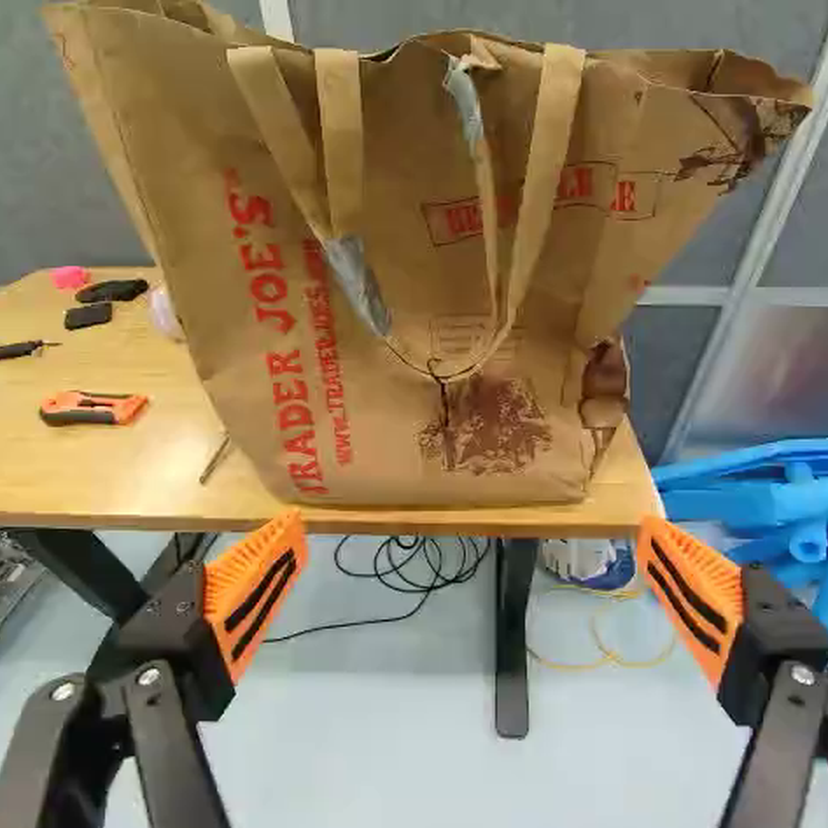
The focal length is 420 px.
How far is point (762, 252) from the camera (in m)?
0.867
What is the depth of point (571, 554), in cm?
102.5
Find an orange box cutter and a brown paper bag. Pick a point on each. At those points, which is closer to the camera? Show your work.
Orange box cutter: pixel (93, 408), depth ≈ 45.9 cm
Brown paper bag: pixel (438, 333), depth ≈ 31.9 cm
Comparison: 31.9 < 45.9
Closer to the camera: brown paper bag
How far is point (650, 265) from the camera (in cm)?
27.4
